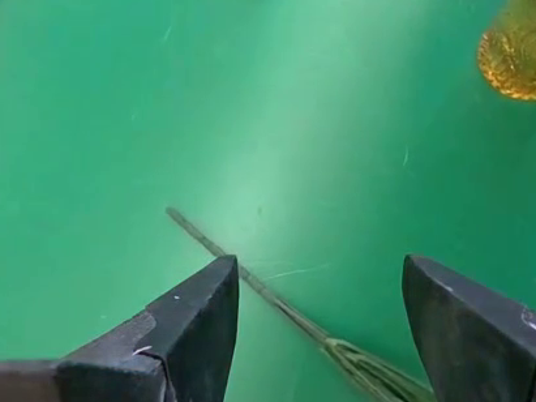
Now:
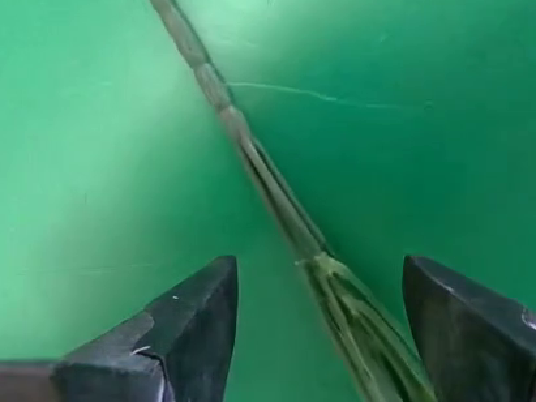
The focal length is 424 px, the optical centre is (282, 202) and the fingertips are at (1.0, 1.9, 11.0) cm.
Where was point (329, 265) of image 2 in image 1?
[334, 341]
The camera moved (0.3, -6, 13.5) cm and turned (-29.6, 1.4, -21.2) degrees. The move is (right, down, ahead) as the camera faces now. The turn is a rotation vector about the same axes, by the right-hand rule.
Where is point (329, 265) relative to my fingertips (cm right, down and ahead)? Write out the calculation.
Same point in image 1: (334, 341)
Lens distortion: small
With the camera's turn undone = (334, 341) rotated by (29.6, -1.4, 21.2) degrees = (310, 128)
Disparity in y = 128 - 265 = -137 px
Pixels from centre = 128 - 202 = -74 px
Depth = (focal length * move down - pixels from centre * move ahead) / disparity = (424 * (-6) - (-74) * 13.5) / (-137) = (-2544 - (-999)) / (-137) = -1545 / (-137) = 11.3 cm
Right of the camera = (x - centre x) * depth / focal length = (329 - 282) * 11.3 / 424 = 1.3 cm
Down from the camera = (y - centre y) * depth / focal length = (265 - 202) * 11.3 / 424 = 1.7 cm
Offset = (right, down, depth) - fingertips = (1.3, 1.7, 11.3) - (1.0, 1.9, 11.0) = (0.3, -0.2, 0.3) cm
Is that point where the fingertips would close? yes
